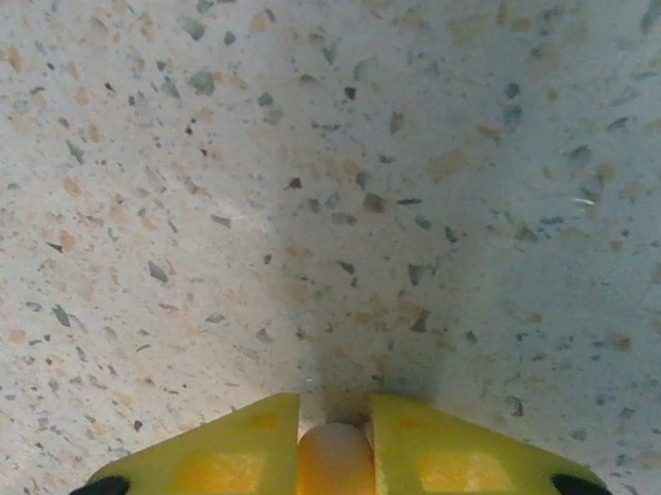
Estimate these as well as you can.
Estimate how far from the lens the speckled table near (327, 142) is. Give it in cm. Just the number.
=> 7.1
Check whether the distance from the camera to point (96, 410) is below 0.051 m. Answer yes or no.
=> no
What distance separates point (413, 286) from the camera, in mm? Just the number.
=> 79
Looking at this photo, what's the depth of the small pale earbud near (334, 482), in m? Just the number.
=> 0.084
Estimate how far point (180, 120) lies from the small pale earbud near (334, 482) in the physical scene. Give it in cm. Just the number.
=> 6.0
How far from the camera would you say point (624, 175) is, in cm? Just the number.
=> 6.4
